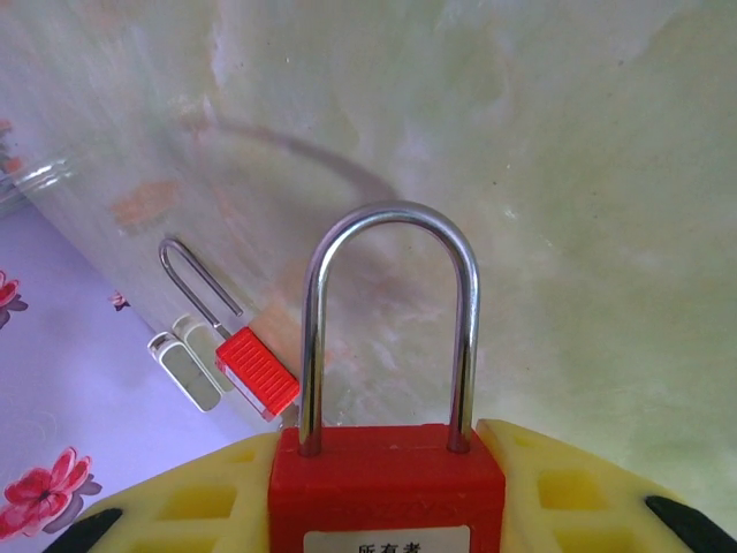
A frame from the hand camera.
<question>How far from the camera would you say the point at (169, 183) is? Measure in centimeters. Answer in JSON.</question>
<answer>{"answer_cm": 17.4}</answer>
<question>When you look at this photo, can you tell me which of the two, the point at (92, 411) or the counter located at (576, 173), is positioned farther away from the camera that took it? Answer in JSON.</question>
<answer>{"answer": "point at (92, 411)"}</answer>
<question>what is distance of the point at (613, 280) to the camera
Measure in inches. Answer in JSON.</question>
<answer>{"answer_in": 2.7}</answer>
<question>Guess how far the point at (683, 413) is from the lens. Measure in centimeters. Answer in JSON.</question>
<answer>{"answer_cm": 7.5}</answer>
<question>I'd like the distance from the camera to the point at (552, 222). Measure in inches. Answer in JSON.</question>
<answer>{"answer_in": 2.7}</answer>
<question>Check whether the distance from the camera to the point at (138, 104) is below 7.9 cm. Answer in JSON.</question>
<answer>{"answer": false}</answer>
